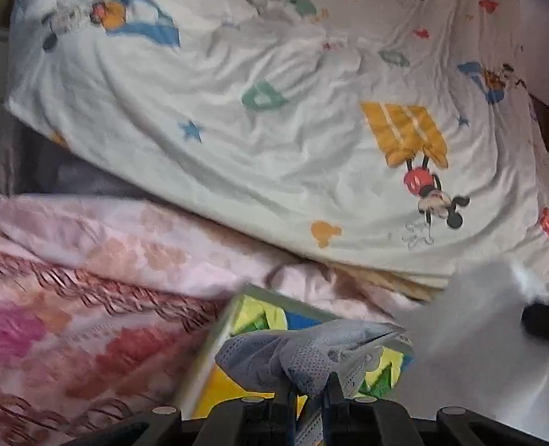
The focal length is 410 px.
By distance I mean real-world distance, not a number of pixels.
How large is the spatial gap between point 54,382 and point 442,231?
0.426 m

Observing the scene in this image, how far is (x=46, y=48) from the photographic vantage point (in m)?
0.387

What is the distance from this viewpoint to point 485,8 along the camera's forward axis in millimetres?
725

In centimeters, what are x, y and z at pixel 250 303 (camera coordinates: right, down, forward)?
(-2.4, 7.9, 39.5)

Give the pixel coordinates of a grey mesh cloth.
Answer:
[304, 351]

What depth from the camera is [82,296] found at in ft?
1.109

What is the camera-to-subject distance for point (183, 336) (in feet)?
1.091

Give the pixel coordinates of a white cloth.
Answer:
(478, 346)

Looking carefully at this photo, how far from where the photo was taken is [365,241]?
1.459 ft

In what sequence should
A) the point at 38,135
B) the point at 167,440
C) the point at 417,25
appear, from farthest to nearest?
the point at 417,25 > the point at 38,135 > the point at 167,440

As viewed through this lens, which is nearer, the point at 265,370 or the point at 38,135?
the point at 265,370

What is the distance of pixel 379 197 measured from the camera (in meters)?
0.450

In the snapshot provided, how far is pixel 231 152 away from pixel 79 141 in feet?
0.539

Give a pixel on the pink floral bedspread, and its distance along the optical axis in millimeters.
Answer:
(32, 324), 279 millimeters

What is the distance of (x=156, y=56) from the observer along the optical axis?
0.417 meters

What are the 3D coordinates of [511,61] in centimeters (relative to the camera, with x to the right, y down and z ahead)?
(46.7, -35.2, 68.7)

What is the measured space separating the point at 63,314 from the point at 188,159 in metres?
0.189

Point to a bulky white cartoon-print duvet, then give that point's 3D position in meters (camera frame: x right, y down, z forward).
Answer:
(304, 101), at (0.033, -0.145, 0.469)

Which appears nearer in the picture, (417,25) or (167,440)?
(167,440)

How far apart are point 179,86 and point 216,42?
0.362ft

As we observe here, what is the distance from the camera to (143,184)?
0.398 metres
